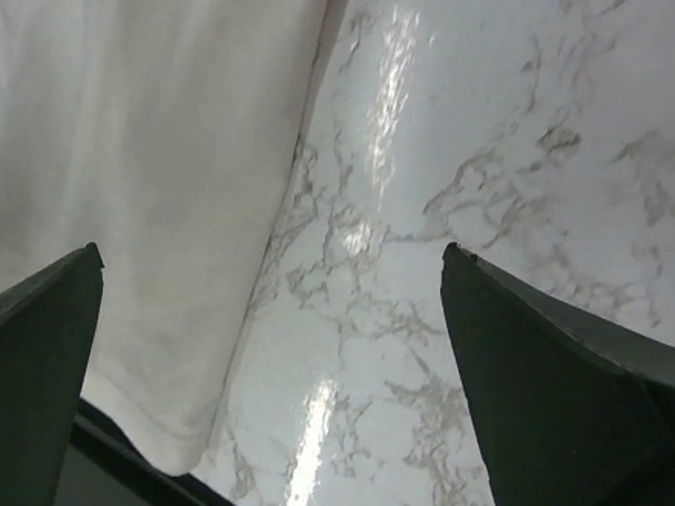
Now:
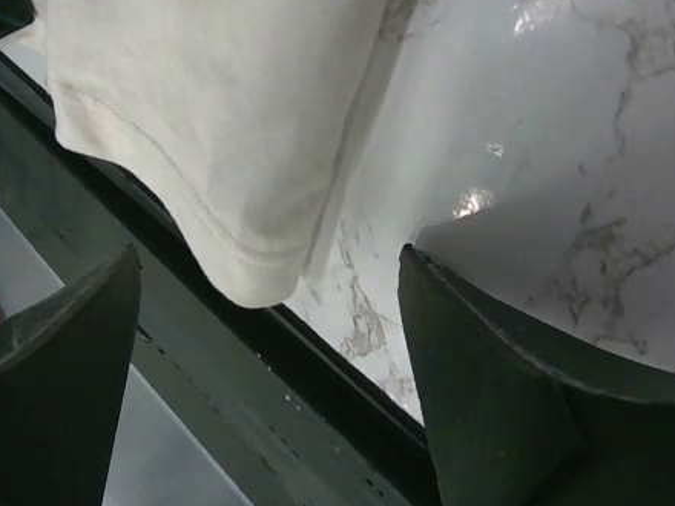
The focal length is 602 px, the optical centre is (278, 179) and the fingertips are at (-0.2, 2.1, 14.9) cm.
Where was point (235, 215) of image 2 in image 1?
[170, 417]
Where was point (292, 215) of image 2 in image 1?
[202, 411]
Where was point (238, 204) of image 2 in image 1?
[172, 411]
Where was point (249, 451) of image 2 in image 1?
out of view
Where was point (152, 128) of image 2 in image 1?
[112, 371]
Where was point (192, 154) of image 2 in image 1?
[139, 383]
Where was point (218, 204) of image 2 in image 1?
[158, 413]
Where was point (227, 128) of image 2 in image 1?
[163, 372]
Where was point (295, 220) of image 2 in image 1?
[203, 414]
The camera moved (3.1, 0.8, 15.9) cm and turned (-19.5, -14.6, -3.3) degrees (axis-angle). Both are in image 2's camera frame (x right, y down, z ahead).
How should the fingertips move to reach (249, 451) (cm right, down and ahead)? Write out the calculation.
Same point in image 1: out of view, so can't triangulate
Depth ≈ 28.0 cm
Right of the camera ≈ -1.3 cm
Down from the camera ≈ 12.8 cm
Offset = (right, down, depth) - fingertips = (-1.3, 12.8, 28.0) - (-0.2, 2.1, 14.9) = (-1.1, 10.7, 13.1) cm
Between the fingers? no
